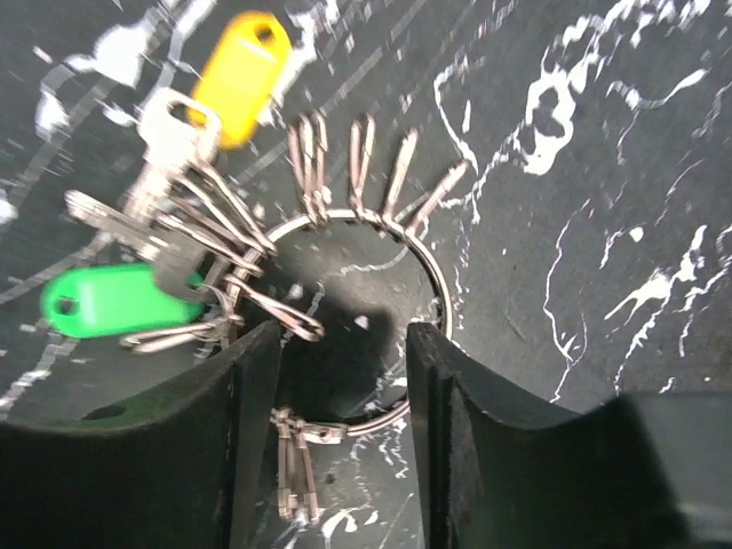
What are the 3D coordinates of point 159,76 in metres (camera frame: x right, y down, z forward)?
(-0.070, -0.068, 0.150)

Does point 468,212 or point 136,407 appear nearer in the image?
point 136,407

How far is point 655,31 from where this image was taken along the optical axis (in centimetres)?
19.1

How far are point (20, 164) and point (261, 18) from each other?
0.09 metres

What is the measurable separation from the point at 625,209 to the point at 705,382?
0.292 feet

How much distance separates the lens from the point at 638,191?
19.2 cm

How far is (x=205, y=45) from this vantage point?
152 mm

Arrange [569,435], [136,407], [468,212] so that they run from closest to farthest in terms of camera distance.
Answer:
[569,435]
[136,407]
[468,212]

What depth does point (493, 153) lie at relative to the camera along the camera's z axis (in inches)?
6.95

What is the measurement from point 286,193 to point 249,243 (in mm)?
22

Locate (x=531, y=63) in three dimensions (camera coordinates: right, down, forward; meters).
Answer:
(0.066, -0.086, 0.179)

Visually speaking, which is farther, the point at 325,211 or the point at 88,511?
the point at 325,211

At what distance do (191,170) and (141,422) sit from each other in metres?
0.11

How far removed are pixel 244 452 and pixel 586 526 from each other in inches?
3.37

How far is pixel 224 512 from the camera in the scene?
9.6 cm

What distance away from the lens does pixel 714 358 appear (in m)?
0.20

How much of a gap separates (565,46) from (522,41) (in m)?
0.02

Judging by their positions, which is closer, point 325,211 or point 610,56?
point 325,211

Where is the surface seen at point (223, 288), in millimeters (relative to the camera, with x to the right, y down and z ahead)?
(-49, 3, 155)

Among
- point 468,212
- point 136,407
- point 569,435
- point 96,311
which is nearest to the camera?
point 569,435

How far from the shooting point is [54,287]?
143 mm

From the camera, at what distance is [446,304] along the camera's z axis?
0.17 metres

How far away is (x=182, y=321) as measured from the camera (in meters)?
0.15
